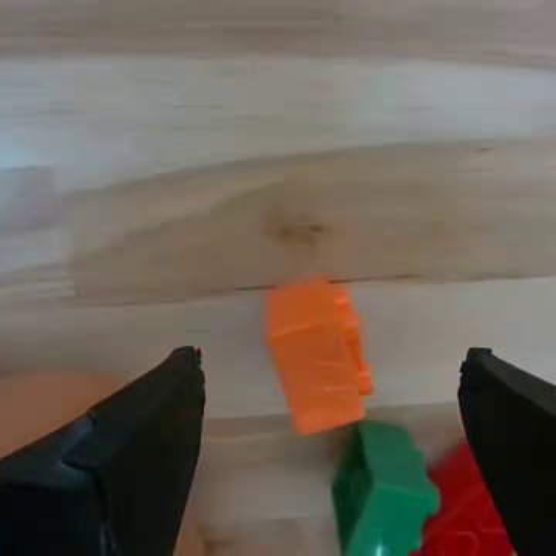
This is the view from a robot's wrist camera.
If the orange block at (318, 355) is towed to the right on screen, is it being pulled toward the red block at (465, 505)? Return JSON.

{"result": "yes"}

With x increasing toward the image's left edge, which of the red block at (465, 505) or the orange block at (318, 355) has the larger x? Return JSON.

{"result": "the orange block"}

If this picture were projected onto a screen, which side would the green block at (385, 490) be on for the audience in front: right or left? Return JSON.

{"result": "right"}

